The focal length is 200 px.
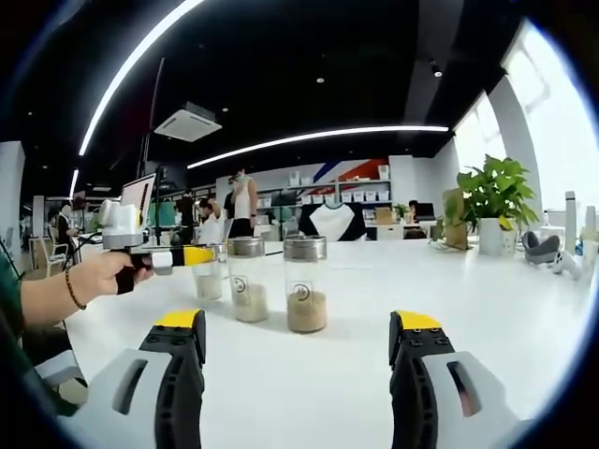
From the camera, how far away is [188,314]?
9.4cm

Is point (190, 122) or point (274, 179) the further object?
point (274, 179)

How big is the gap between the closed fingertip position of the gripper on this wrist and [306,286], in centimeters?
9.9

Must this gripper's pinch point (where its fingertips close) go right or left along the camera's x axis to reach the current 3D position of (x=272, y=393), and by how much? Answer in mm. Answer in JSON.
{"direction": "left", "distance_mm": 32}

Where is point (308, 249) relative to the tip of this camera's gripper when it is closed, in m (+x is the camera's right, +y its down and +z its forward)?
(0.001, -0.028, 0.095)

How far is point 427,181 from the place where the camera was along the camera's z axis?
13.424 ft

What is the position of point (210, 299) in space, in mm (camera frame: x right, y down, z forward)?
(-154, 133, 314)

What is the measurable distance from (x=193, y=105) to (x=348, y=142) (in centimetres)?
343.4

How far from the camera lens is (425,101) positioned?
2240 millimetres

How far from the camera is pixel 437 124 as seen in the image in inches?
111.77

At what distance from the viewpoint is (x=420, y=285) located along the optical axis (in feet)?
1.111

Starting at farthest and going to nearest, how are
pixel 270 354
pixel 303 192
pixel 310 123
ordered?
pixel 303 192 > pixel 310 123 > pixel 270 354

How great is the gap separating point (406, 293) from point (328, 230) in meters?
1.051

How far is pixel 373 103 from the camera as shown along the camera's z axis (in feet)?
8.502

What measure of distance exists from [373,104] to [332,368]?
11.327 feet

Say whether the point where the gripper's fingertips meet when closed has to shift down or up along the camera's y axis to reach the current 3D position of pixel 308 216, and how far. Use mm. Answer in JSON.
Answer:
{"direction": "up", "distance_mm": 118}

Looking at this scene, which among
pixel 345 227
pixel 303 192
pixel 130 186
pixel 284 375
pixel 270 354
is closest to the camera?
pixel 284 375

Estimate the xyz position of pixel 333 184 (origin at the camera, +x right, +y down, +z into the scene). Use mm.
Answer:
(924, -1021, 4900)

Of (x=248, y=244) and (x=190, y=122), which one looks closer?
(x=248, y=244)

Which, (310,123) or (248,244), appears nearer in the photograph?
(248,244)

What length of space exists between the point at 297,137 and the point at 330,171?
1527 millimetres

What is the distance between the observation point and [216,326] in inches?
9.37

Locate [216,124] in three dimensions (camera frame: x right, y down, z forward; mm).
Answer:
(-1311, -1643, 2780)

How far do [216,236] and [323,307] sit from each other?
7.883 feet

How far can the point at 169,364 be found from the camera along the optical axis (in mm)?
50

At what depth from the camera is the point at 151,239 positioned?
166.7 cm

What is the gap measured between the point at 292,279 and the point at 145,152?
0.992m
